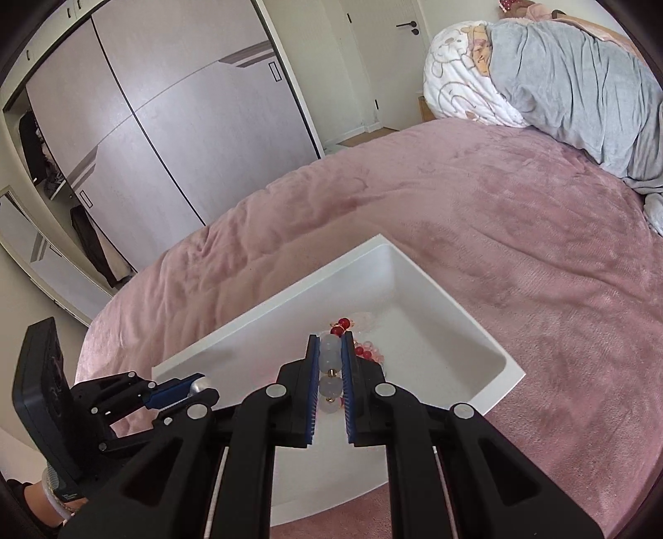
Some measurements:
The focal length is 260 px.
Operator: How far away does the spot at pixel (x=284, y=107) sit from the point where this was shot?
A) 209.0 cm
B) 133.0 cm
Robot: B) 133.0 cm
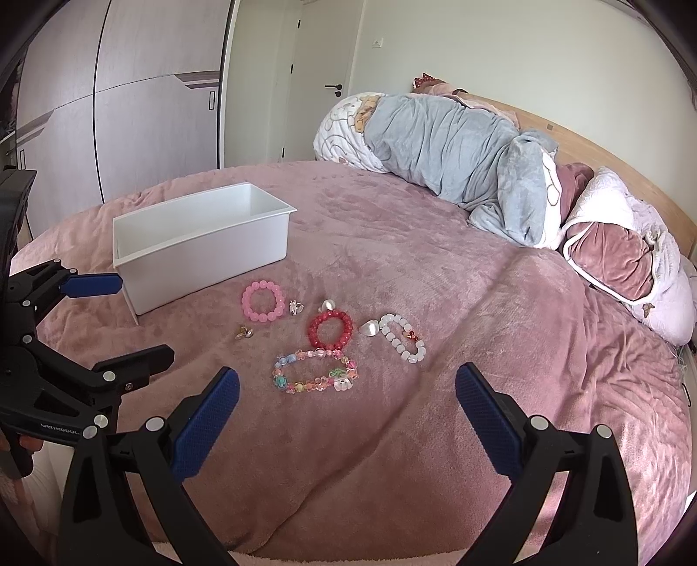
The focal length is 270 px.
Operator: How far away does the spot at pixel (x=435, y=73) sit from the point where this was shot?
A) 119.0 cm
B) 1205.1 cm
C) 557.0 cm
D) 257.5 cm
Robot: A) 119.0 cm
